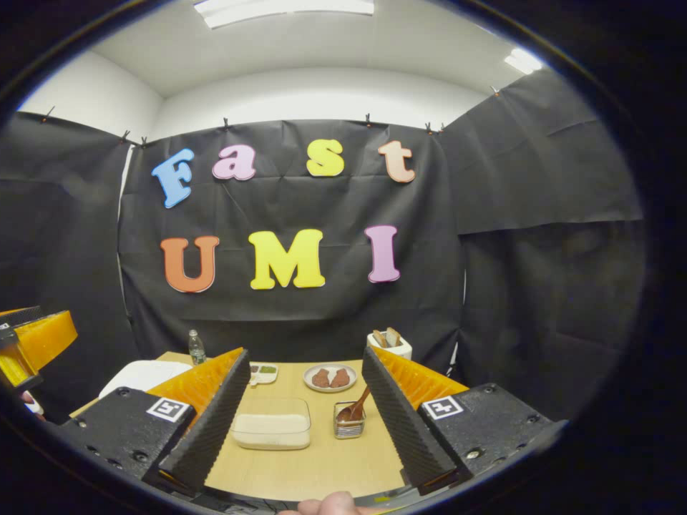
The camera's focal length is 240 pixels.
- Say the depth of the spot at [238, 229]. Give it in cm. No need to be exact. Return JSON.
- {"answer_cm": 104}
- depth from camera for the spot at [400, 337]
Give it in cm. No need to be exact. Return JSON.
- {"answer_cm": 81}
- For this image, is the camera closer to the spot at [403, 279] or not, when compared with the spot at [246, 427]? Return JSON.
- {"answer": false}
